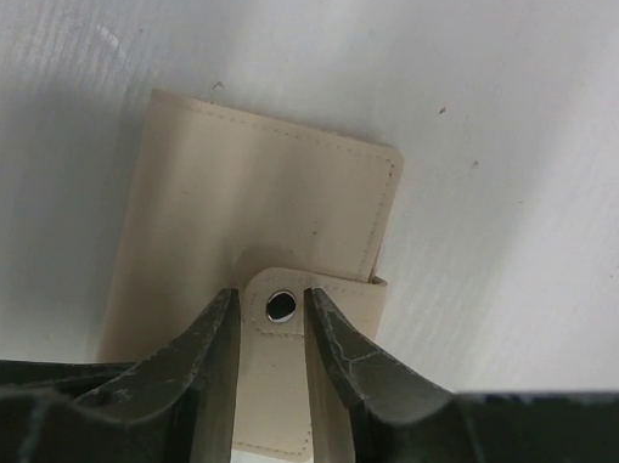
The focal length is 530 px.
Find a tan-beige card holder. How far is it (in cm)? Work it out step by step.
Location: (262, 197)
Endpoints: (118, 251), (379, 311)
Span in pixels = √((379 − 118)² + (311 − 251)²) = 268 px
Physical span ≈ 7.9 cm
Depth = focal length × physical span / span in pixels = 530 × 7.9 / 268 = 15.6 cm
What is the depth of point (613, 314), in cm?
18.7
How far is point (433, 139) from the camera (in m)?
0.167
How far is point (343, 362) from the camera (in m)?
0.091
